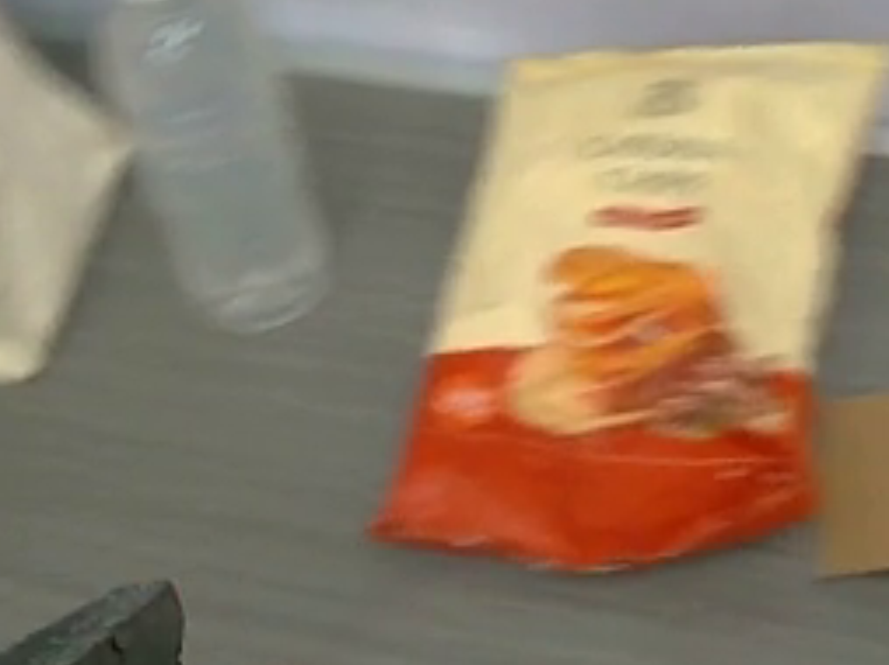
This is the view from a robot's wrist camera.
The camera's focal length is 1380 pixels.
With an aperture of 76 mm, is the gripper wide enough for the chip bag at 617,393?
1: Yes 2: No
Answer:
2
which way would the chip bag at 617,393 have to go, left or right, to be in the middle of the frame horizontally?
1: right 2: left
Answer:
2
